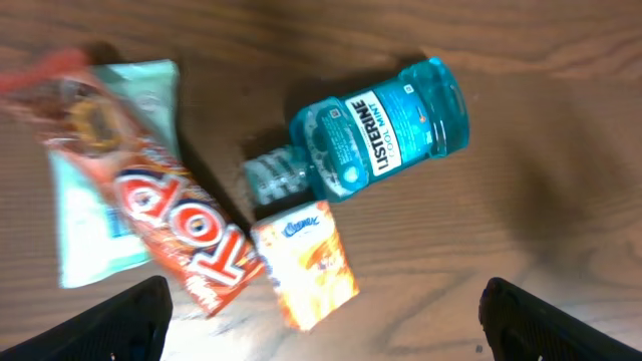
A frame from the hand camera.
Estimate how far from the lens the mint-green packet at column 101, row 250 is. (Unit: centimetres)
18.3 cm

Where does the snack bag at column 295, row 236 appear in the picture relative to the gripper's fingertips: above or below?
above

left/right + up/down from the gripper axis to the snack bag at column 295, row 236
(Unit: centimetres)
1.7 cm left, 5.3 cm down

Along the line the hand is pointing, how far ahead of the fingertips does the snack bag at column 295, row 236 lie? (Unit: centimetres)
10.3 cm

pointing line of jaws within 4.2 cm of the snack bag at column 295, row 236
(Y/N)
N

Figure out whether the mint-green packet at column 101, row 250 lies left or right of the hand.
left

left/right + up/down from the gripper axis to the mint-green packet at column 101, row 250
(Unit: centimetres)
12.5 cm left, 4.4 cm down

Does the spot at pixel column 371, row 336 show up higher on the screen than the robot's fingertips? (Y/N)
N

